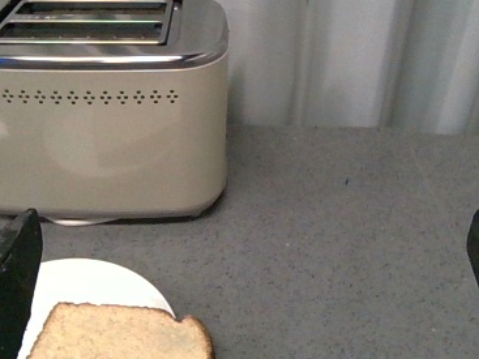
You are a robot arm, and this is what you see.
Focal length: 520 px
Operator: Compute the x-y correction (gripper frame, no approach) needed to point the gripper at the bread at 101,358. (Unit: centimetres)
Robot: Shift 7.9 centimetres to the left and 26.2 centimetres down.
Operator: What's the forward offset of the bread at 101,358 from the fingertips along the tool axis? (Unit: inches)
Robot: The bread at 101,358 is 5.8 inches ahead.
